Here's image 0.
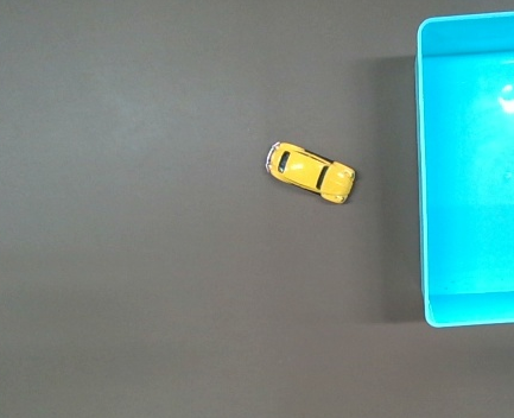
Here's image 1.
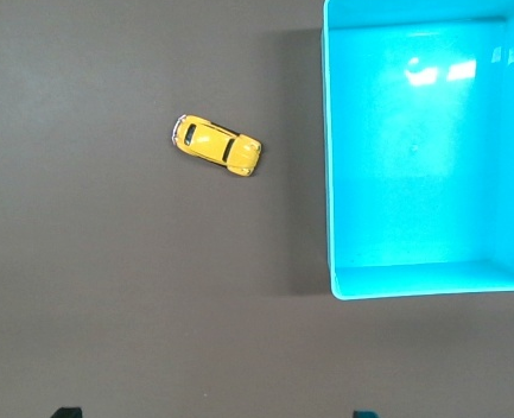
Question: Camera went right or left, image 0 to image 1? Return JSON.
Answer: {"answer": "right"}

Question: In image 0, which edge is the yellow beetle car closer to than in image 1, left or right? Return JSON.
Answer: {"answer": "right"}

